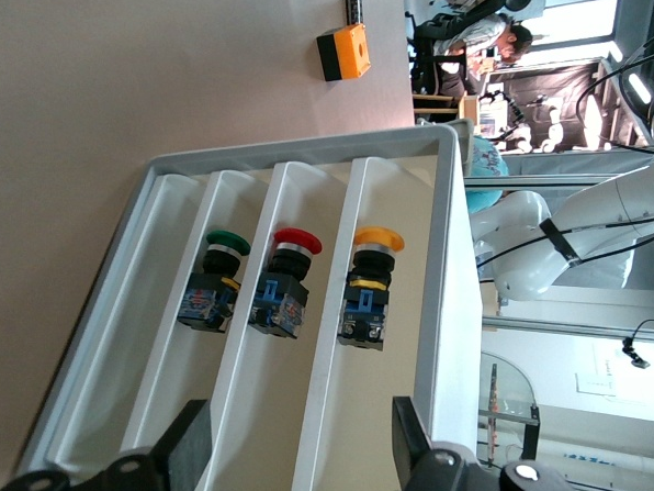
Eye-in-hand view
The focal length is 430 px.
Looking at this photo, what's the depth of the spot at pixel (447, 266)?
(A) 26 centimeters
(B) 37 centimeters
A
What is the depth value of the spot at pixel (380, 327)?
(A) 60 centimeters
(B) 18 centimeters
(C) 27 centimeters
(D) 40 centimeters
C
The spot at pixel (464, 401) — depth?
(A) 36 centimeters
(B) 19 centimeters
A
